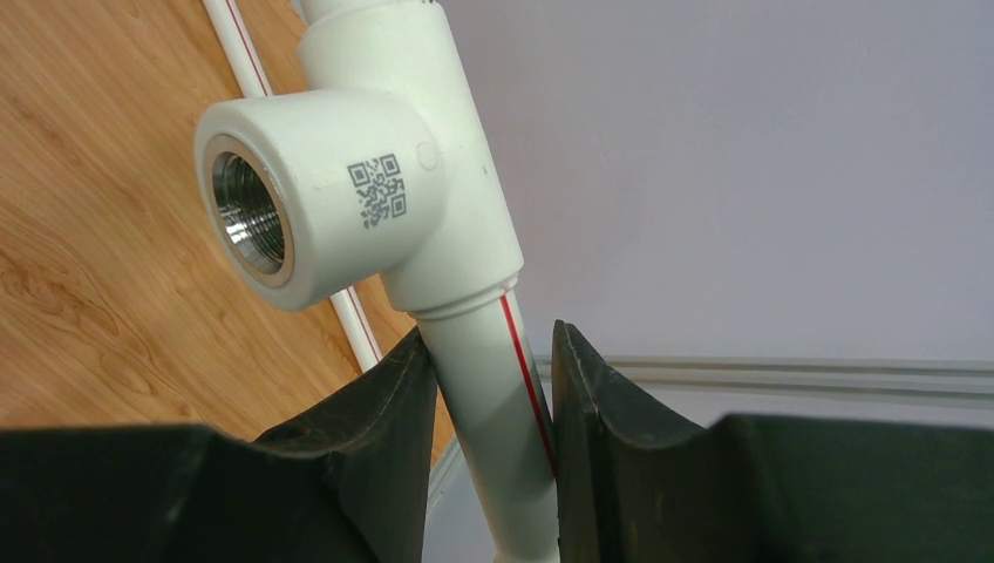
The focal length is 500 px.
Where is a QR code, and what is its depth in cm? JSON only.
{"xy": [378, 181], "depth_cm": 9.1}
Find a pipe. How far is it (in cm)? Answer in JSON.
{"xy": [253, 70], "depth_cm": 45.7}
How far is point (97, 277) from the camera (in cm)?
37.4
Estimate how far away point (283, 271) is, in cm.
9.3
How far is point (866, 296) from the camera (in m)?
0.462
